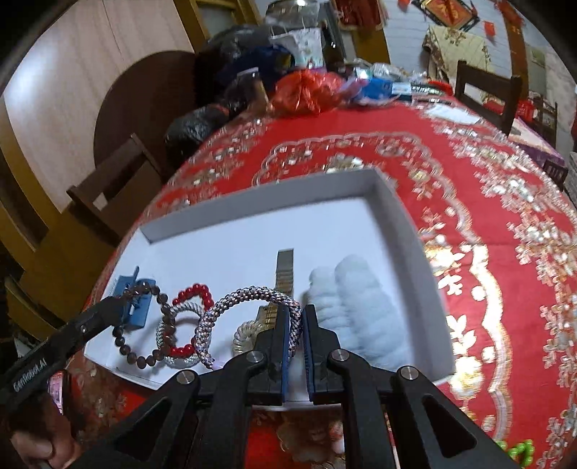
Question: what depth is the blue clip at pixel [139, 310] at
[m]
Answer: 0.204 meters

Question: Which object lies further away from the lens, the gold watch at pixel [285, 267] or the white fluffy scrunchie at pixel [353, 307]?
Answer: the gold watch

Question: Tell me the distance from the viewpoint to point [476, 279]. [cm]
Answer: 13.9 centimeters

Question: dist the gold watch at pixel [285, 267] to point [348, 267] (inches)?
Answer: 2.7 inches

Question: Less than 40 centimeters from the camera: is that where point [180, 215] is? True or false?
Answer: true

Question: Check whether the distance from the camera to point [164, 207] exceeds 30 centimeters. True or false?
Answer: true

